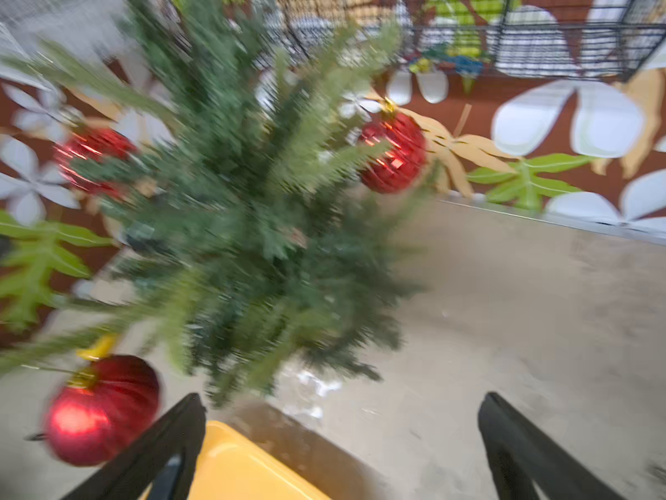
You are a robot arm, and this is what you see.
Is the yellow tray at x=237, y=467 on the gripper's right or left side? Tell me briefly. Left, judging by the image.
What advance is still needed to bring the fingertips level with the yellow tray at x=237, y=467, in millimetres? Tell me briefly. That'd be 140 mm.
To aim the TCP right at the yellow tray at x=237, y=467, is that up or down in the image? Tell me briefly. Head down to aim at the yellow tray at x=237, y=467.
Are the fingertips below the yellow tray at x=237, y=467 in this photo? No.
